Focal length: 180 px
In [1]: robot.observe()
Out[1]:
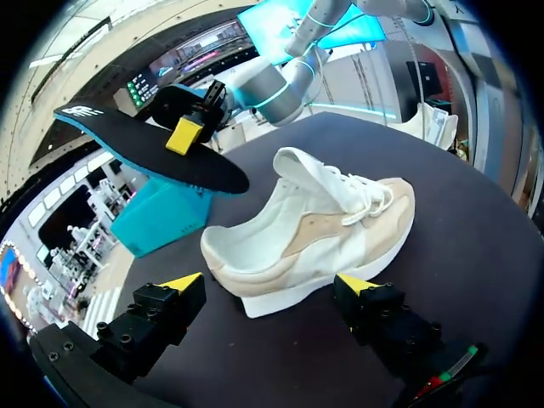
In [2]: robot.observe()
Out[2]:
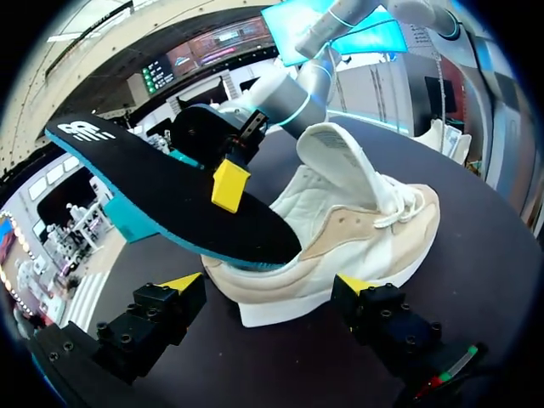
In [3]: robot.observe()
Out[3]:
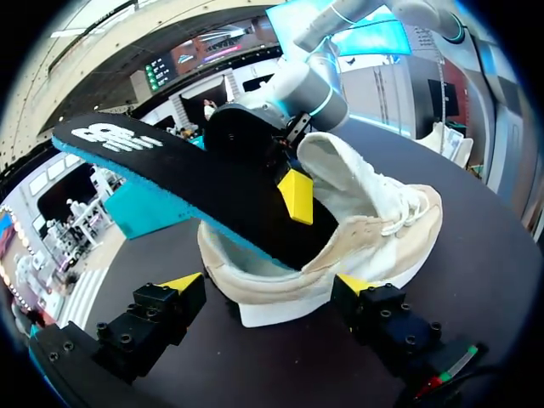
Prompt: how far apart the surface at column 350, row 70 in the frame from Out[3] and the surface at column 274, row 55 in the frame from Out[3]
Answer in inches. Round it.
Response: 132 inches.

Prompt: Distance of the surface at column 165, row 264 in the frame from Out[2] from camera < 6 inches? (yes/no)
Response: No.

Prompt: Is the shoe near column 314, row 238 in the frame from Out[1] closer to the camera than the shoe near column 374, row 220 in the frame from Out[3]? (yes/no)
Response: No.

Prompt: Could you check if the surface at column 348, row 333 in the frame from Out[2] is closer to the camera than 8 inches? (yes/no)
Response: Yes.

